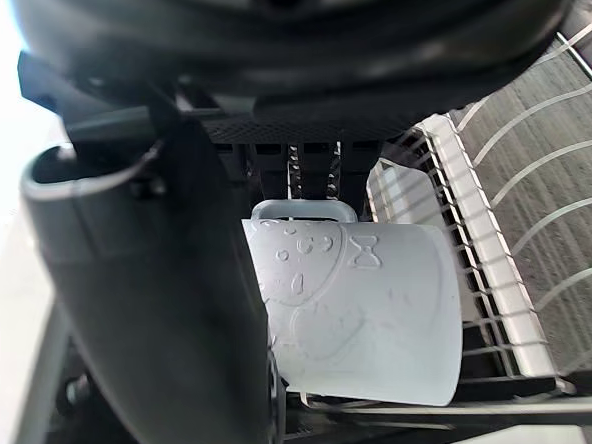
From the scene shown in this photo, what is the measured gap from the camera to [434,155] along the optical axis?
0.65 metres

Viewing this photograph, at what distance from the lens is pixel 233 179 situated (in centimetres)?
13.4

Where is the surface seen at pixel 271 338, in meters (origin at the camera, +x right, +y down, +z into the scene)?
(-0.008, 0.039, 0.099)

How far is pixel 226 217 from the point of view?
0.06 meters

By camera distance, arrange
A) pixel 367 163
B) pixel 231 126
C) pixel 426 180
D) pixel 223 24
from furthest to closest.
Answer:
pixel 426 180, pixel 367 163, pixel 231 126, pixel 223 24

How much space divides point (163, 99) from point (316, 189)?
4.04 inches

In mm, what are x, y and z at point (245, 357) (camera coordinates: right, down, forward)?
(-11, 29, 63)

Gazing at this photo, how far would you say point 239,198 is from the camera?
140mm

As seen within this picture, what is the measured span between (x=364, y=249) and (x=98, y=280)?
3.20 inches

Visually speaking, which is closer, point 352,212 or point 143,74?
point 143,74

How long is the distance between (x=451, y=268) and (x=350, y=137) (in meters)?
0.05

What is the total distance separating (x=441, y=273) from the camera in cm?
9.7

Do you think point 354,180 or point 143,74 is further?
point 354,180

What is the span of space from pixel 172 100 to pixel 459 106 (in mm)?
61

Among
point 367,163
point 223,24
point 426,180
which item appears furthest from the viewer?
point 426,180

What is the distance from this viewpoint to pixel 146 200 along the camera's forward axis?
0.147 ft

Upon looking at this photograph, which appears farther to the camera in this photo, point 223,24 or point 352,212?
point 352,212

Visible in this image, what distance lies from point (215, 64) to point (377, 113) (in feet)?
0.12

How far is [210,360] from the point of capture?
0.187ft

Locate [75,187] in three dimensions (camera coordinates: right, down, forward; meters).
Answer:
(-0.031, -0.005, 0.042)

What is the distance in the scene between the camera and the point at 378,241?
10.7cm

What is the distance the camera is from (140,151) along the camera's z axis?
0.05 m

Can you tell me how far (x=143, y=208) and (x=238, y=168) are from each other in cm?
8.9
